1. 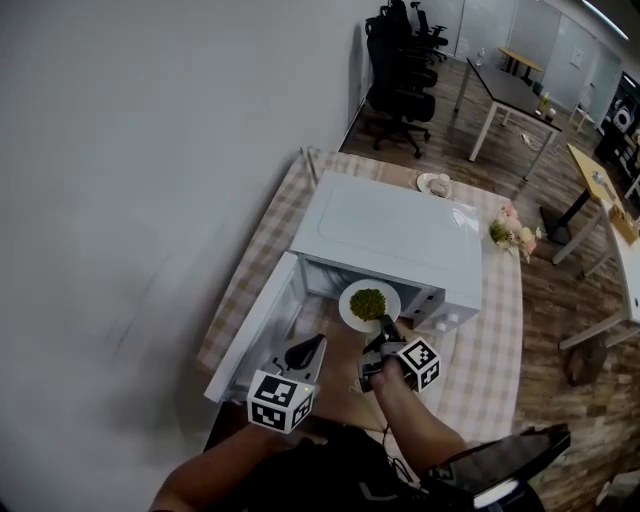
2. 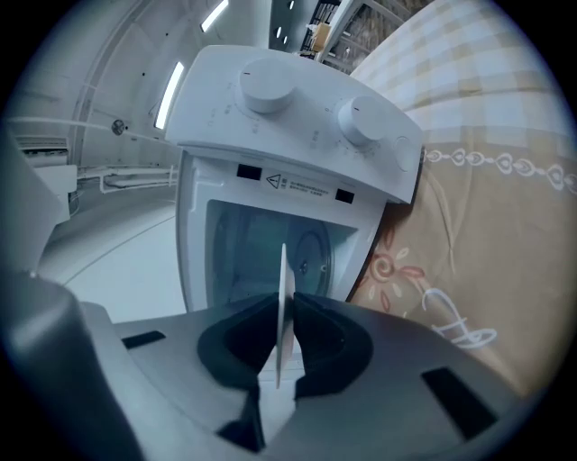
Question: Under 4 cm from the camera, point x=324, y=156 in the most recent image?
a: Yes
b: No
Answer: b

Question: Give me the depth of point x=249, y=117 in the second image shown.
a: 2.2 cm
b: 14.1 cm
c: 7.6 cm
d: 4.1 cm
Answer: c

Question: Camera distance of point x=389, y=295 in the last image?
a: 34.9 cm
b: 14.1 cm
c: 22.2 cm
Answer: b

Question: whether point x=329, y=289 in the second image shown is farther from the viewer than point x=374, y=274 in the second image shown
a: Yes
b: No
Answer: a

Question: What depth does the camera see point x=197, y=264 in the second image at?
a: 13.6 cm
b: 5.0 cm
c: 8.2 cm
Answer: a

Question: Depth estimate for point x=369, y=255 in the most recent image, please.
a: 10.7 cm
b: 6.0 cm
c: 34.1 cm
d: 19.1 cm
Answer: d

